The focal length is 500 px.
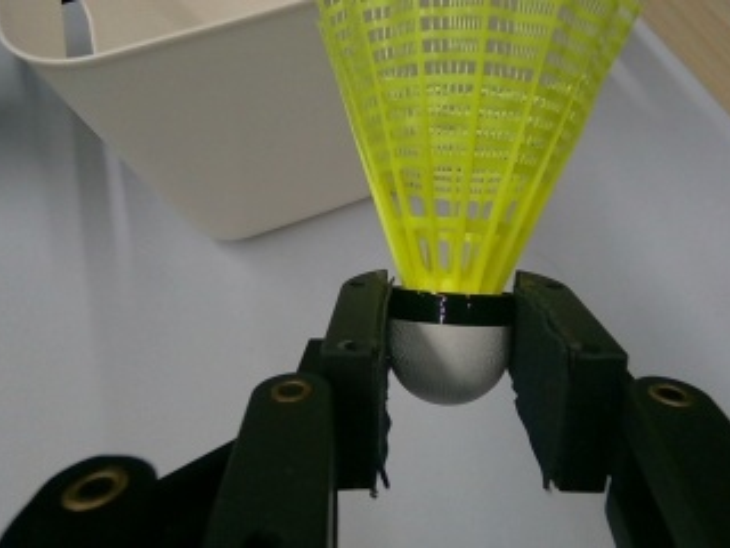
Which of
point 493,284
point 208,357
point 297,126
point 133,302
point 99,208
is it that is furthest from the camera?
point 99,208

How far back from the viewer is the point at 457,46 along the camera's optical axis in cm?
7.3

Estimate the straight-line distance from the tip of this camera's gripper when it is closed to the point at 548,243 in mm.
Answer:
195

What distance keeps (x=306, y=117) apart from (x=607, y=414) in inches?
7.44

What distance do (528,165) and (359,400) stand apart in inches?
1.82

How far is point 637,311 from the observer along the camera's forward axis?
258 mm

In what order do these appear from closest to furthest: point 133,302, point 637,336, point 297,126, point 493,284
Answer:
1. point 493,284
2. point 297,126
3. point 637,336
4. point 133,302

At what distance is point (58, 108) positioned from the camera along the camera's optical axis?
0.38 m

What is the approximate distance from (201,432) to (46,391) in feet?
0.31

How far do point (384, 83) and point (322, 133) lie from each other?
16.3 centimetres

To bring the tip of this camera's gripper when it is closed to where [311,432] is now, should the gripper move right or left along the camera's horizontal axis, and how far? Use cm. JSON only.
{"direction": "left", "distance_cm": 2.3}

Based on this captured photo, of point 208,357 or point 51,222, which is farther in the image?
point 51,222

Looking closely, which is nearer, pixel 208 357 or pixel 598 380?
pixel 598 380

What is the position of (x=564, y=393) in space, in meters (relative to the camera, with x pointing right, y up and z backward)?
(0.029, -0.018, -0.071)

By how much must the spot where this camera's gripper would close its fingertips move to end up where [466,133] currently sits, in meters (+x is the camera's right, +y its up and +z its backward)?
(-0.001, 0.031, 0.034)

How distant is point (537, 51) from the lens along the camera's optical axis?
2.87 inches

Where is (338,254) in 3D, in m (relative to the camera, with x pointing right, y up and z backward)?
(-0.015, 0.011, -0.296)

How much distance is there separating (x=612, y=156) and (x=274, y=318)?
0.753ft

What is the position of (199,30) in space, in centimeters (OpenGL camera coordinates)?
(-5.6, 8.3, -17.2)

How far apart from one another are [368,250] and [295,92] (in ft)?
0.36

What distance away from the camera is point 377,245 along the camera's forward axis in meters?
0.29

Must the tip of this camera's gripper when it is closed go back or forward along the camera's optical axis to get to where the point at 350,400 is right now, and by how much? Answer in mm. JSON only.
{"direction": "back", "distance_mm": 39}

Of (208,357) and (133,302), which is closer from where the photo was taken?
(208,357)

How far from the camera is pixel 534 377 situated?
83mm

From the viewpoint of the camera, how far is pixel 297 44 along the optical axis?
0.614 ft

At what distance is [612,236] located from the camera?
0.913 ft

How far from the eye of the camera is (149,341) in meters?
0.29
